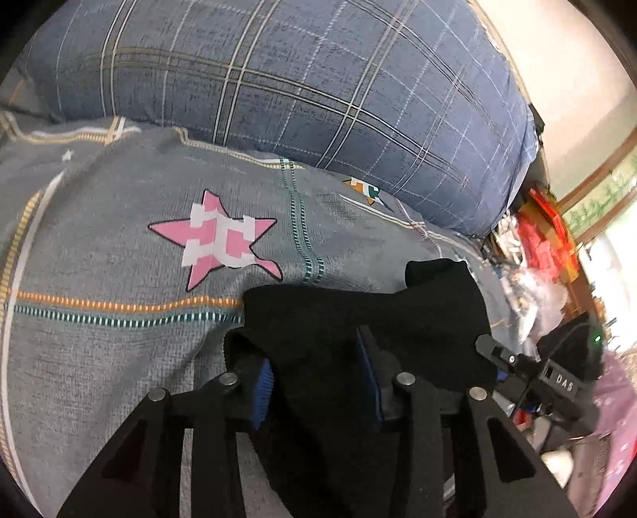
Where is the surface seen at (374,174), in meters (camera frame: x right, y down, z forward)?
(0.094, -0.153, 0.377)

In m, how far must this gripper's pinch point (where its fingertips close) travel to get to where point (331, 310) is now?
0.021

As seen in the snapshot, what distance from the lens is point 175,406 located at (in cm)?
6.4

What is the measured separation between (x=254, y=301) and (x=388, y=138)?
315 mm

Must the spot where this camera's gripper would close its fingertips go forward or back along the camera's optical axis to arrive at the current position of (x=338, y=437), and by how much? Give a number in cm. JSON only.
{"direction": "back", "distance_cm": 3.3}

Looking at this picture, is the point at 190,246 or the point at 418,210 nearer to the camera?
the point at 190,246

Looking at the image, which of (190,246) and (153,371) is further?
(190,246)

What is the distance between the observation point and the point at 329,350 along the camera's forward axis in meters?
0.127

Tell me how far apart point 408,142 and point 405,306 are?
296 millimetres

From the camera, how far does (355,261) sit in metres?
0.245

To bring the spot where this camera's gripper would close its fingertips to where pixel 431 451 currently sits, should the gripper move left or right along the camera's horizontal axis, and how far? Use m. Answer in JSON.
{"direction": "right", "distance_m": 0.030}

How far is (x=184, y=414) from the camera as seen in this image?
62 millimetres

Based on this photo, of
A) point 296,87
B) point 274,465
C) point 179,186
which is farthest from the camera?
point 296,87

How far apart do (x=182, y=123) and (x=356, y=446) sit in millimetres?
330

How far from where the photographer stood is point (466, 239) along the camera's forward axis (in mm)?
598

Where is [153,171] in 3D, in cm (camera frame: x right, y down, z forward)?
(-14.0, -8.2, 16.4)

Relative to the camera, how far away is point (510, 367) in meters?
0.146

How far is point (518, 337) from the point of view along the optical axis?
19.21 inches

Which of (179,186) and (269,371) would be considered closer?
(269,371)

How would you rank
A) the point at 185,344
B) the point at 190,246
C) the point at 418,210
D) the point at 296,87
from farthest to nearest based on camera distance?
1. the point at 418,210
2. the point at 296,87
3. the point at 190,246
4. the point at 185,344

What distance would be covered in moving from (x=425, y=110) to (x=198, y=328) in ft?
1.351

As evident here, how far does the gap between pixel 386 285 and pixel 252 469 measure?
209mm

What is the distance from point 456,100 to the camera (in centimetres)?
30.2

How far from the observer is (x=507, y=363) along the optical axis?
5.84 inches

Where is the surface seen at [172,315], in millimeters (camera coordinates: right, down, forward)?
(-85, 28, 124)

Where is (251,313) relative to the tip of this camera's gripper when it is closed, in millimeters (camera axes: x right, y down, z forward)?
(-39, -7, 12)

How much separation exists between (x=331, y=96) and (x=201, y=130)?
0.537 ft
